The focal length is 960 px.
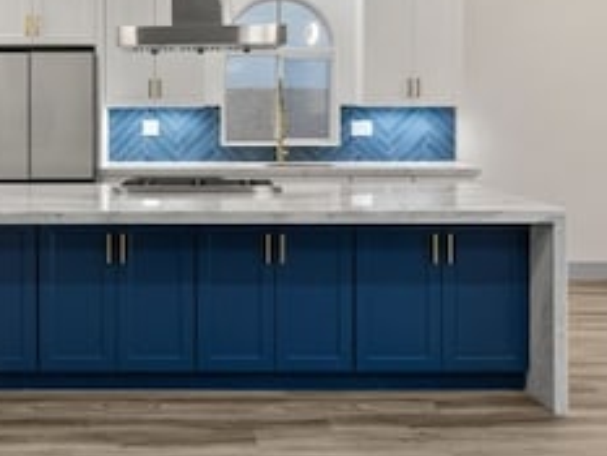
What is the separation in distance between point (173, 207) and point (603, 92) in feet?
15.4

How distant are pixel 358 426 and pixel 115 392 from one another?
1156 mm

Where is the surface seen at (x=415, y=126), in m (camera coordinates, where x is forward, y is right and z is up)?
(7.67, 0.86, 0.81)

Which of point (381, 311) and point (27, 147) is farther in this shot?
point (27, 147)

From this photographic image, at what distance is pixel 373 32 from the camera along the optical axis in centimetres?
712

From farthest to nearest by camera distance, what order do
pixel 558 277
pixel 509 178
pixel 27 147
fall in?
pixel 509 178 → pixel 27 147 → pixel 558 277

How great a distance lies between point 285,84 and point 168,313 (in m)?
3.16

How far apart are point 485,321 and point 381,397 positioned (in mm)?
601

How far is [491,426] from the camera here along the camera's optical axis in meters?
4.27

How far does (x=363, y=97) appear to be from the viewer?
719cm

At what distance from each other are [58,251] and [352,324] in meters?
1.41

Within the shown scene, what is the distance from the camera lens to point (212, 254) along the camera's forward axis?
4.54m

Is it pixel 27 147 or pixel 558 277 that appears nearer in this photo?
pixel 558 277

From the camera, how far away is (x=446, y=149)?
772 cm

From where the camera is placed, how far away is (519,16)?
25.3 ft

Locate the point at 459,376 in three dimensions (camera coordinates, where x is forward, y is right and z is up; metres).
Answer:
(4.77, 0.71, -0.68)

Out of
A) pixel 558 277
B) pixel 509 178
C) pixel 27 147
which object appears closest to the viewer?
pixel 558 277

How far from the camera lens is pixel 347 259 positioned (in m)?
4.62

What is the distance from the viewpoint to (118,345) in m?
4.53

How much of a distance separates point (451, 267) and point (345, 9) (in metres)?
3.12

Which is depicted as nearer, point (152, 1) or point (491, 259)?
point (491, 259)

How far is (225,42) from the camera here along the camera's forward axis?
518 centimetres

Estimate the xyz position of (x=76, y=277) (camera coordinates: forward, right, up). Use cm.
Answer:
(448, -106, -23)
